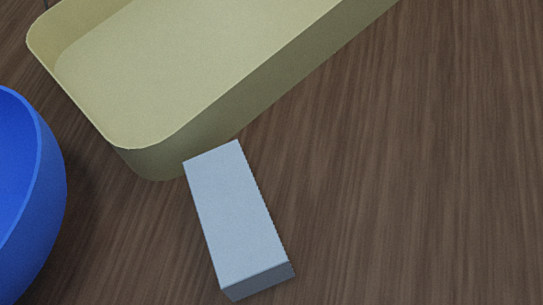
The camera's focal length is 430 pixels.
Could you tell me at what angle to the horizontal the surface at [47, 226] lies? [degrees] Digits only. 76
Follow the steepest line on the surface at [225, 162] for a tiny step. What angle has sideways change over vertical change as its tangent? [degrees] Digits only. 90
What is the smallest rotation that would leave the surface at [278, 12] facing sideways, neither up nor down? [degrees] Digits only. 90
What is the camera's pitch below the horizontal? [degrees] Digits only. 53
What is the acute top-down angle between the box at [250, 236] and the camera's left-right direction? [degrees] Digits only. 70
